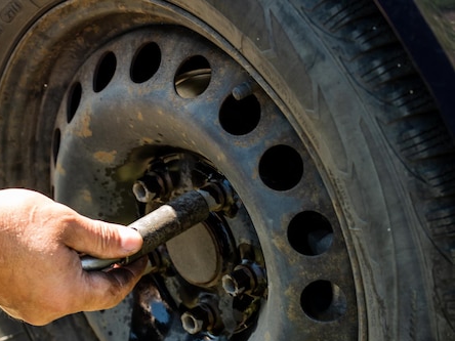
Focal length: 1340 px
How far should the jaws open to grab the metal lug wrench? [centimetres] Format: JSON -> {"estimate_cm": 2.4}
please estimate depth for the metal lug wrench
[centimetres] Format: JSON -> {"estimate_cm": 98.1}
